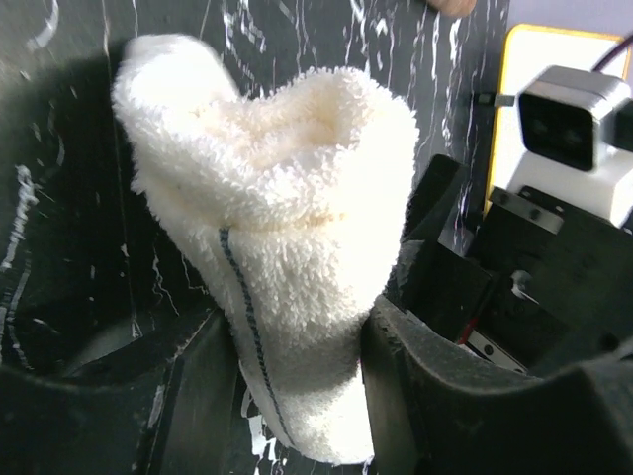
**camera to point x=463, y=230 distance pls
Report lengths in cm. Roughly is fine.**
54 cm

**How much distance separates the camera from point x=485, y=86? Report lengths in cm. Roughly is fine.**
52 cm

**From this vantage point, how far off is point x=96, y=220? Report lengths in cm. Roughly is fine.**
13 cm

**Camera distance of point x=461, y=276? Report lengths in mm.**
243 mm

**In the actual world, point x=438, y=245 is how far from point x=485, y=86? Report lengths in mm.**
349 mm

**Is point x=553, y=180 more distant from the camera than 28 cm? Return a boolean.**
false

